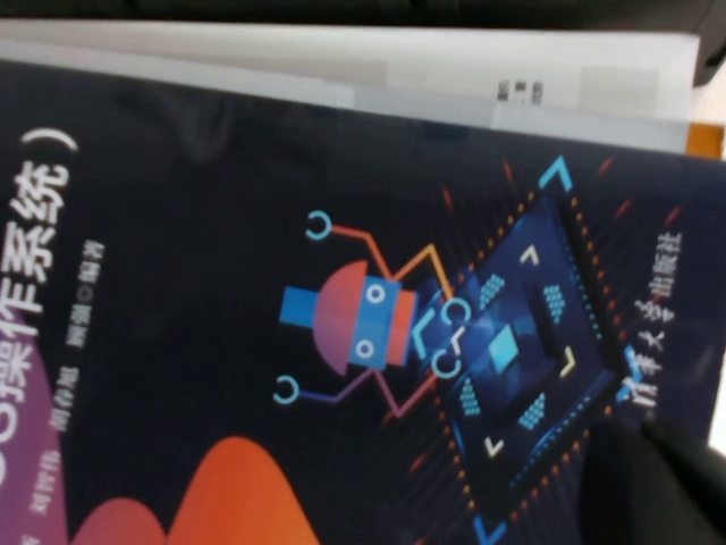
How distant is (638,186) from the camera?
0.478 ft

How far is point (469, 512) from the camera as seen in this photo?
148 millimetres

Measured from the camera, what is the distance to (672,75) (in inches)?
6.81

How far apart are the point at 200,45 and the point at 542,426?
0.463 feet

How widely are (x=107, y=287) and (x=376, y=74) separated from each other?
90 millimetres

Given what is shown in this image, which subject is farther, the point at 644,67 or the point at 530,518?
the point at 644,67

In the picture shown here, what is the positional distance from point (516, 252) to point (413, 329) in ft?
0.093

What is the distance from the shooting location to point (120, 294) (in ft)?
0.552

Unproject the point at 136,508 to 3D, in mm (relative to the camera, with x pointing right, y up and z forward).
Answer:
(-53, -52, 163)

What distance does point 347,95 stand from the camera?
0.175 meters

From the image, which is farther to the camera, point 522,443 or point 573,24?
point 573,24

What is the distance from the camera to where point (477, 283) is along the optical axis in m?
0.151

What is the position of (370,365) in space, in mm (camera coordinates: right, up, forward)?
(2, -17, 155)

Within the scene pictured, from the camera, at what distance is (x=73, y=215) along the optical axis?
0.565ft

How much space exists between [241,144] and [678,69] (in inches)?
4.32

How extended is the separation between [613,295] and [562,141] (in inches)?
1.38

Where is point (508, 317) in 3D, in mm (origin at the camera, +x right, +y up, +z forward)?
(32, -6, 150)

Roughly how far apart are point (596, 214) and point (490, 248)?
2.3cm

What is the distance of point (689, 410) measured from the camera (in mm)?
141

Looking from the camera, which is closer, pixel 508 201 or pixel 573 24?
pixel 508 201

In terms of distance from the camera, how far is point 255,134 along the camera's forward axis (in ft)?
0.540
